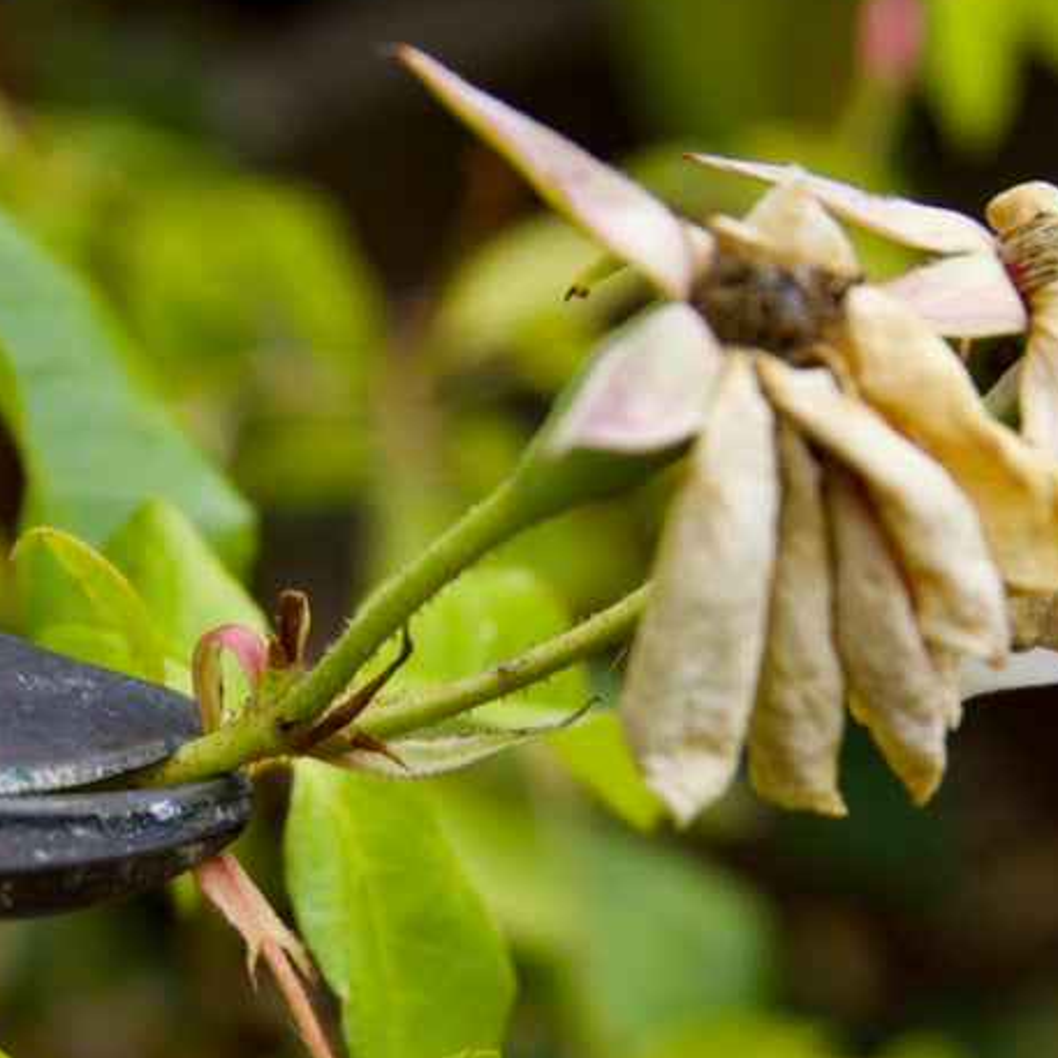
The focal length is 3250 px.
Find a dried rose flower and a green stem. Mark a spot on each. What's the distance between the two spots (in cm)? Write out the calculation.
Dried rose flower: at (804, 473), depth ≈ 18.2 cm
Green stem: at (415, 591), depth ≈ 19.5 cm
Gap across the image ≈ 2.2 cm
Depth gap = 19.5 - 18.2 = 1.3 cm
Straight-line distance = √(gap across the image² + depth gap²) = √(2.2² + 1.3²) = 2.6 cm
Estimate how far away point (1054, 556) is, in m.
0.185
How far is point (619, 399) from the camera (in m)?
0.179
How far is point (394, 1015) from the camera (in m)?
0.244
